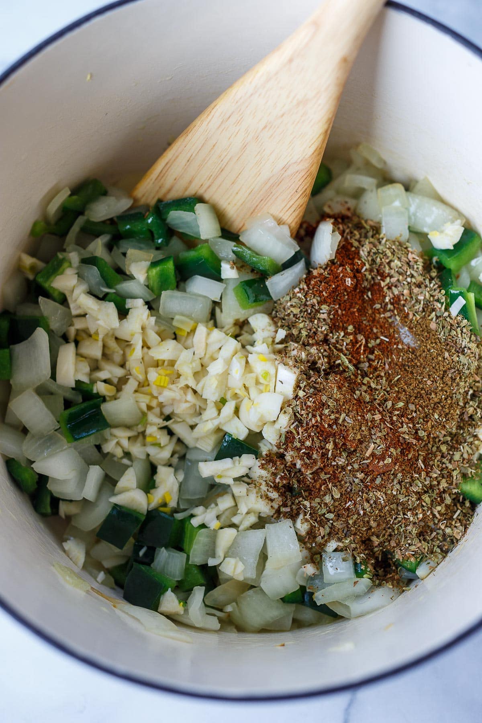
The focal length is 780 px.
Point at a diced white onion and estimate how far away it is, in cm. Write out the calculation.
Position in the image: (366, 602)
Opposite edges: (334, 611), (399, 592)
Span in the image = sqrt((399 - 334)^2 + (611 - 592)^2) = 68 px
Real span: about 2.5 cm
Depth = focal length * real span / span in the image = 780 * 2.5 / 68 = 28.7 cm
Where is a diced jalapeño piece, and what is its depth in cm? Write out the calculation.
Position in the image: (146, 586)
Opposite edges: (123, 587), (176, 585)
Span in the image = sqrt((176 - 123)^2 + (587 - 585)^2) = 53 px
Real span: about 1.9 cm
Depth = focal length * real span / span in the image = 780 * 1.9 / 53 = 28.0 cm
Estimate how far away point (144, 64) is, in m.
0.285
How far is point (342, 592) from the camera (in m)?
0.285
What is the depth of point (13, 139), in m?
0.269
